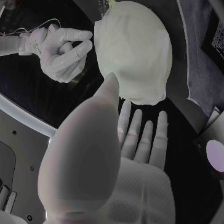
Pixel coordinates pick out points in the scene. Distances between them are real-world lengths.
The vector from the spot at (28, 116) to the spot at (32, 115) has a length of 97 millimeters.
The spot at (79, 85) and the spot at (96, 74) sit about 295 millimeters from each other.
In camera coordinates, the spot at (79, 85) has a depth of 1183 millimeters.
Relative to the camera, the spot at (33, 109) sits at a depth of 943 millimeters.
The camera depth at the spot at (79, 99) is 1270 millimeters.
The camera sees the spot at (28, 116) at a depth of 844 millimeters.
